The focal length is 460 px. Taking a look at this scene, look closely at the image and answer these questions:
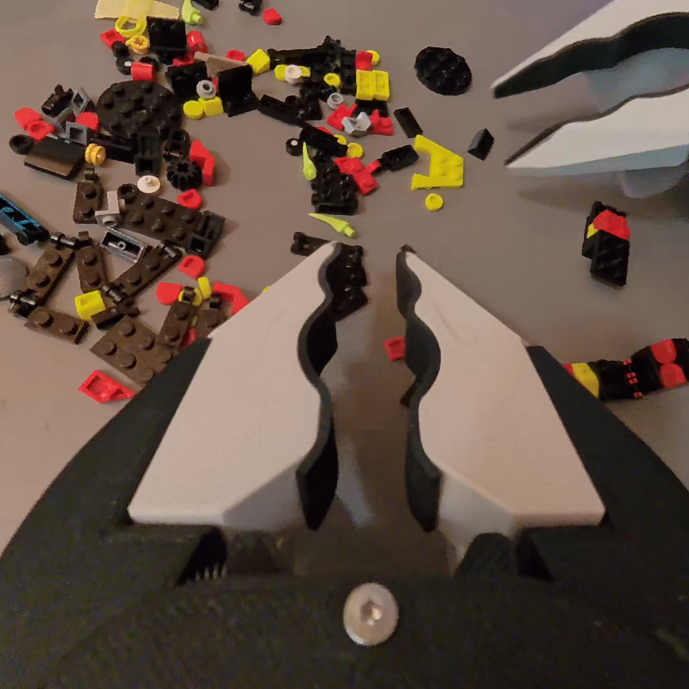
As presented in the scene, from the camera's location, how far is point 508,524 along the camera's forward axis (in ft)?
0.213

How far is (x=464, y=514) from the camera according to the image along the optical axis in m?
0.071

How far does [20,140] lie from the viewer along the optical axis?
17.9 centimetres

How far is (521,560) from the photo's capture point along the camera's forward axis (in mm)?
65

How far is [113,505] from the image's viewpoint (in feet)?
0.231

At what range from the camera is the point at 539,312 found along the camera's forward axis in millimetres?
197

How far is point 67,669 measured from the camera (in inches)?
2.06

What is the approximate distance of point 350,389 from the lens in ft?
0.569

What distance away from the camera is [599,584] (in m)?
0.058
